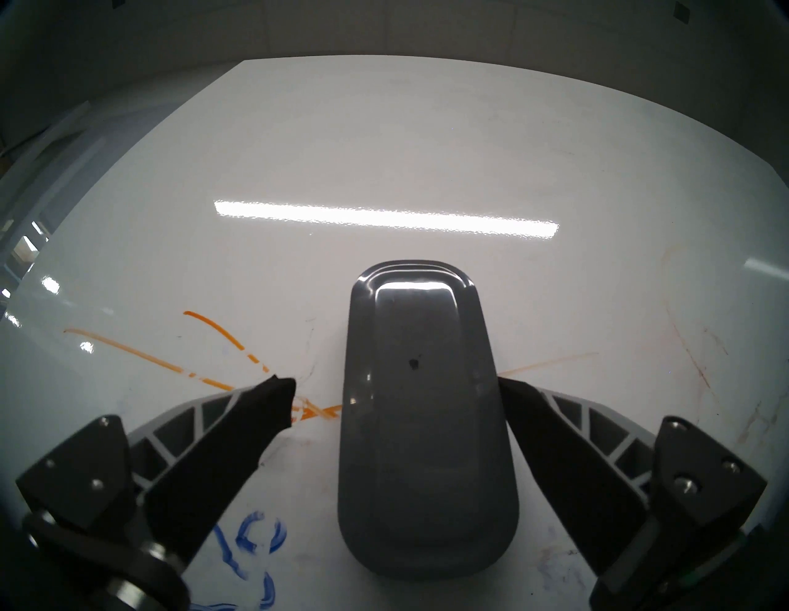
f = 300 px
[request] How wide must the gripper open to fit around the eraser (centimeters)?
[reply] Approx. 5.4 centimeters
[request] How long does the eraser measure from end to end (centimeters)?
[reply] Approx. 11.4 centimeters
